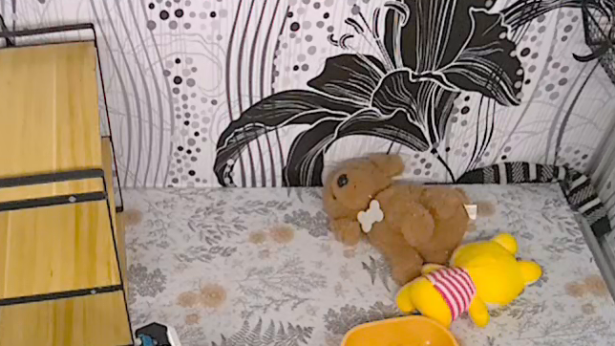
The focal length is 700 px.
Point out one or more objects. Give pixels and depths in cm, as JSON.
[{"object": "yellow plush toy", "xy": [476, 279], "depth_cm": 103.0}, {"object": "wooden two-tier shelf", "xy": [26, 225], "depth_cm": 95.7}, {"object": "brown teddy bear", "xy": [413, 228], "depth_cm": 103.4}, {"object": "striped plush tail", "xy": [496, 172], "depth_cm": 123.8}]
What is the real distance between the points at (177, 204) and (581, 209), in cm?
71.2
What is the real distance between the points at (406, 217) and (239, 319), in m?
0.30
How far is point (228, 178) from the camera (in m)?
1.26
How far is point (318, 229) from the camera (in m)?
1.18
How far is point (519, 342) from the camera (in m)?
1.04
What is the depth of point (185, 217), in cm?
120.2
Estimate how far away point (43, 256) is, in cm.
92.4
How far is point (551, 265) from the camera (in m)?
1.13
